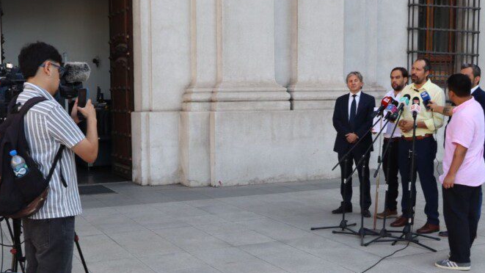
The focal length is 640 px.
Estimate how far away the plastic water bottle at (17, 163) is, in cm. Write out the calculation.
Edge pixels: (11, 150), (23, 176)
Actual size ≈ 14.6 cm
Size in the image = √((23 − 11)² + (176 − 150)²) = 29 px
Depth = focal length × actual size / size in the image = 640 × 14.6 / 29 = 322.2 cm
